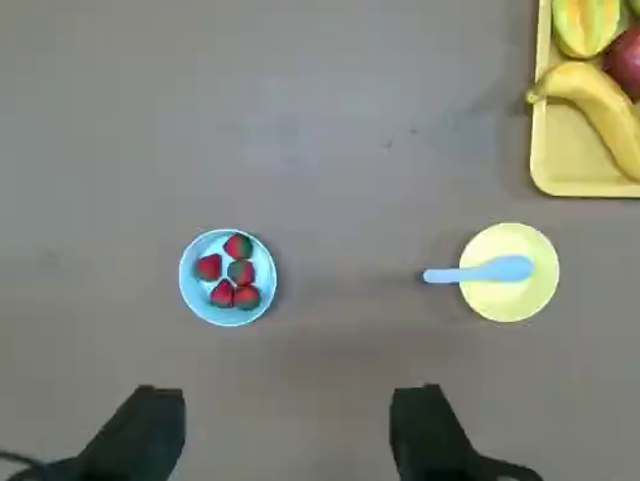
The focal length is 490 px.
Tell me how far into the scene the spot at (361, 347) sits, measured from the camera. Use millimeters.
641 mm

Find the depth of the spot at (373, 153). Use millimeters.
613 mm

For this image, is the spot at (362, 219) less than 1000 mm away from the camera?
Yes

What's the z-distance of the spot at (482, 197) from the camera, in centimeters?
61.4 cm

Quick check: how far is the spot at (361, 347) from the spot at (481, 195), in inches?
9.8 in

